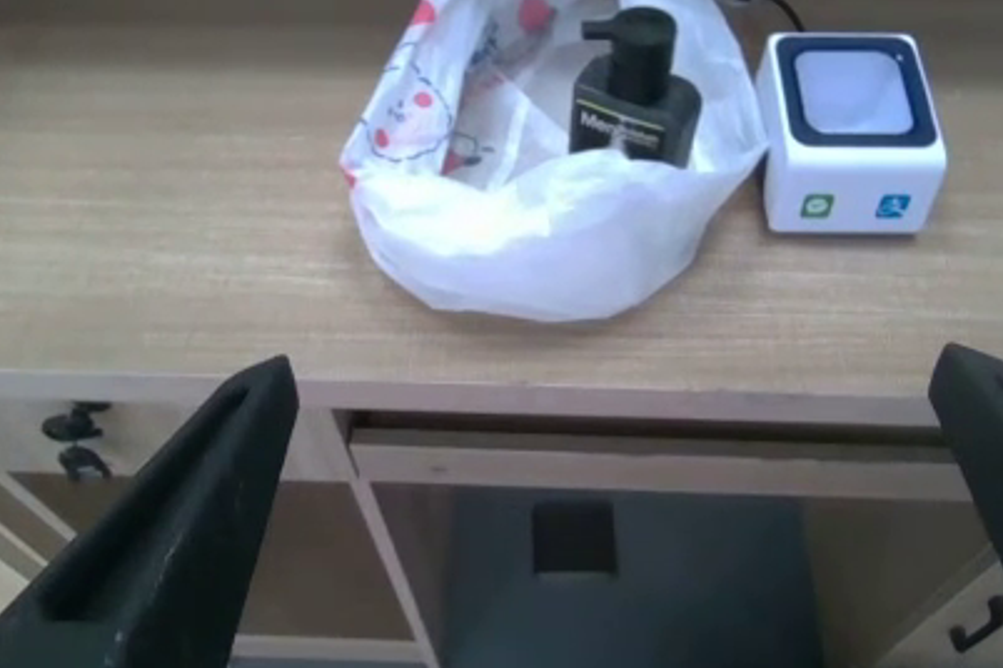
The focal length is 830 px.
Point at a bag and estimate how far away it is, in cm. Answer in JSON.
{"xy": [530, 233], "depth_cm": 41.1}
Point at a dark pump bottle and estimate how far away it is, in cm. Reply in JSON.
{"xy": [637, 103], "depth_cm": 42.0}
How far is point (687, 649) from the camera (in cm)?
109.6
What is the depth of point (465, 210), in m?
0.42
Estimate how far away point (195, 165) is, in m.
0.54
